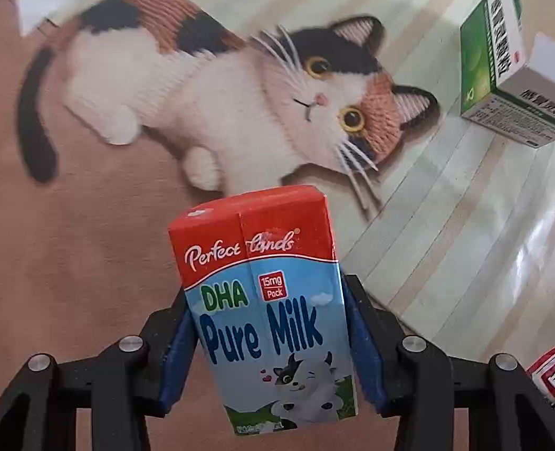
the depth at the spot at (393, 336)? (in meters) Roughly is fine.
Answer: 0.09 m
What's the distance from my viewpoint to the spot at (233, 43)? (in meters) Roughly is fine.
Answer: 0.20 m
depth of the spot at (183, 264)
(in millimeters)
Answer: 101 mm
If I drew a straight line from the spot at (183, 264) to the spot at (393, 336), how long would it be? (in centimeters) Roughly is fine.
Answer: 7 cm
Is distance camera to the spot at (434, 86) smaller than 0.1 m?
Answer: no
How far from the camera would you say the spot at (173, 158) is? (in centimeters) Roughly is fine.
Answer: 19 cm
